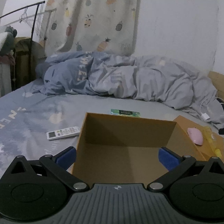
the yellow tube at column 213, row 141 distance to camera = 37.9 centimeters.
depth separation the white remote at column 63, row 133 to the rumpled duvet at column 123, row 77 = 41.8 centimeters.
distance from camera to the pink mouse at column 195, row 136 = 40.7 centimeters.
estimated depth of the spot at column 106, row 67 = 95.2 centimeters.
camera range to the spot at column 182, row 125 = 52.4 centimeters.
